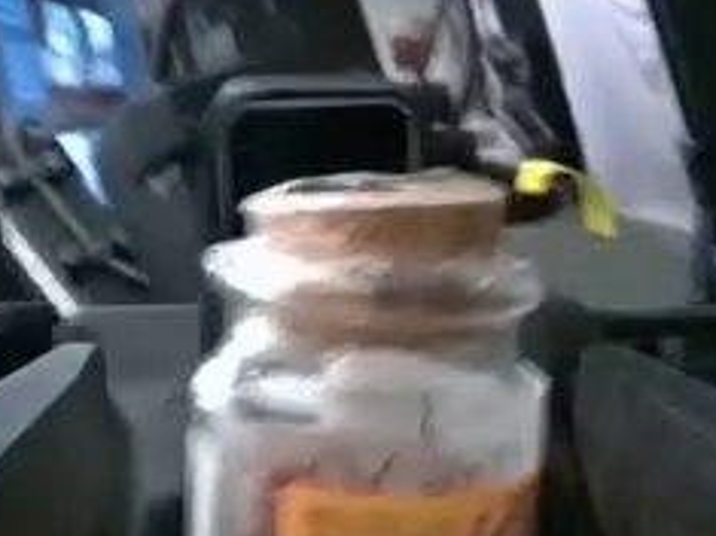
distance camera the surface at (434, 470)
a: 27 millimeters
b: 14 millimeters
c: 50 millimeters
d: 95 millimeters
d
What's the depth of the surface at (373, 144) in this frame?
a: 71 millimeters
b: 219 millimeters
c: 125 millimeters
b
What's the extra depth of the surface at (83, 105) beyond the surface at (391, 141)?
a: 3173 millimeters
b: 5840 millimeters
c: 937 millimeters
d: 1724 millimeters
c
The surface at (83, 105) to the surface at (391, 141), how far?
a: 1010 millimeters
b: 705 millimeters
a
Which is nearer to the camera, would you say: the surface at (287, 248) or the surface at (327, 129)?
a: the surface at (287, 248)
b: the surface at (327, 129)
a
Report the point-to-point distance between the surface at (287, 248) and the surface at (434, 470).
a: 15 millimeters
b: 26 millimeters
b
